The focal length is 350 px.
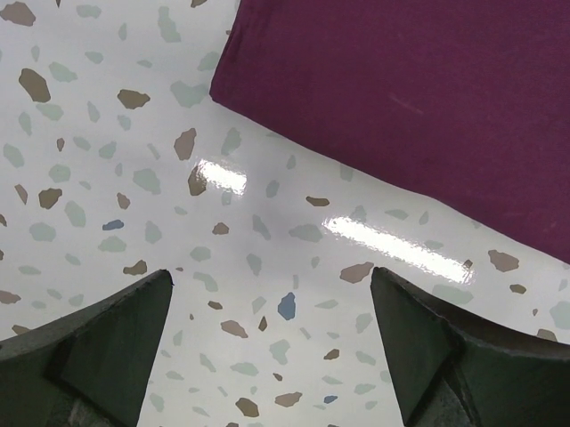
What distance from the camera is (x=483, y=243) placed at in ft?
0.685

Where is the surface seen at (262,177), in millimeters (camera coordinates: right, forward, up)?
(-17, 211, 24)

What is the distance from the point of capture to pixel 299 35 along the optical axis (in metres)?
0.179

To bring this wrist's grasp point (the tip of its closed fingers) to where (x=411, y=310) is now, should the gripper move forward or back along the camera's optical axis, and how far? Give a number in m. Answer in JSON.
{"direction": "back", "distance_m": 0.045}

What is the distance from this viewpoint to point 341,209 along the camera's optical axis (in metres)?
0.212

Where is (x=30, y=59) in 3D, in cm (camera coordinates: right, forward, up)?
(-15.4, 20.3, 9.3)

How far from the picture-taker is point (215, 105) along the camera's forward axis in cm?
20.1

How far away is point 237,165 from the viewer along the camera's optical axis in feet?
0.692

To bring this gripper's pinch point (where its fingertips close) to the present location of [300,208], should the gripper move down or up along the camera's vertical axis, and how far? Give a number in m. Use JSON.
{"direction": "up", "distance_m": 0.029}

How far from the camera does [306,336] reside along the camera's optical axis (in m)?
0.244

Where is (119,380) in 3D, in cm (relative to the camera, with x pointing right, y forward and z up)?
(-5.0, 10.1, -4.8)

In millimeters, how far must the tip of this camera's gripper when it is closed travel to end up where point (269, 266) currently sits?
82

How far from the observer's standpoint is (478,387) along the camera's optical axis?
0.068m

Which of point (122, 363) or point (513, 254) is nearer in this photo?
point (122, 363)

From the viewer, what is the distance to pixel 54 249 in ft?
0.798

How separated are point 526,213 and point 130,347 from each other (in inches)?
8.23

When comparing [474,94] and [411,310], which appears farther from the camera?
[474,94]

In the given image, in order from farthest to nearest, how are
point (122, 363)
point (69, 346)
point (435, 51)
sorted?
point (435, 51) → point (122, 363) → point (69, 346)

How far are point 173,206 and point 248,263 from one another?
6.1cm

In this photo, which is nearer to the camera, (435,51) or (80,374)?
(80,374)

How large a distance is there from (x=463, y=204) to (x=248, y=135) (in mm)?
131

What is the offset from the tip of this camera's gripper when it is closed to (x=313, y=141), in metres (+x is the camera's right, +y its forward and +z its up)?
(0.021, 0.048, 0.066)

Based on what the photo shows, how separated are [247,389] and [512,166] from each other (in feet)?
0.773

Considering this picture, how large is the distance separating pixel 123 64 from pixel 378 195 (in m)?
0.168

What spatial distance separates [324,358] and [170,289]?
142 mm

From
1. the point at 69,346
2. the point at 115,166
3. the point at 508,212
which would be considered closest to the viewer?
the point at 69,346

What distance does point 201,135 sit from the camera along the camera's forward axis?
20.7cm
